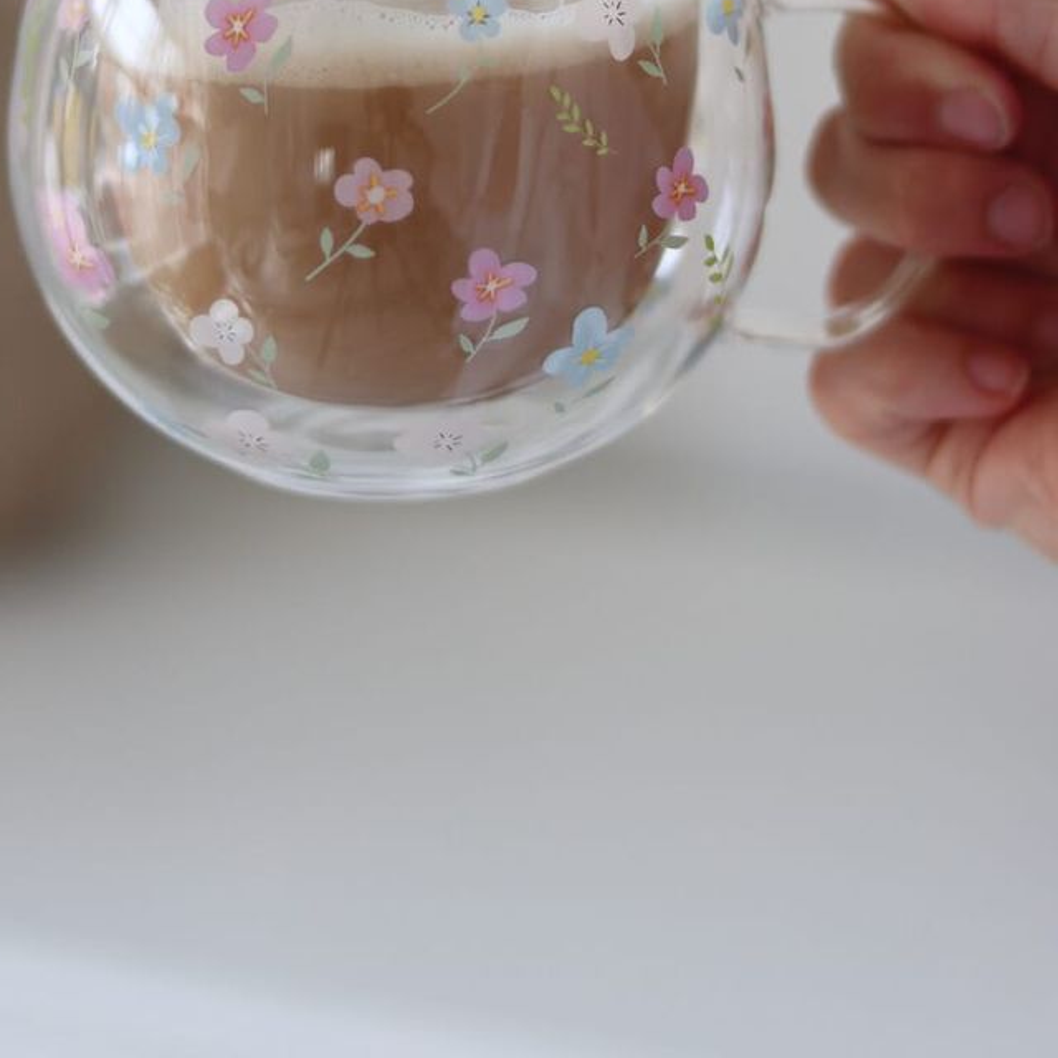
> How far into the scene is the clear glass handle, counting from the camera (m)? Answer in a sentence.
It's 0.452 meters away.
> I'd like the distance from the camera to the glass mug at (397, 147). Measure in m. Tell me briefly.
Around 0.353 meters.
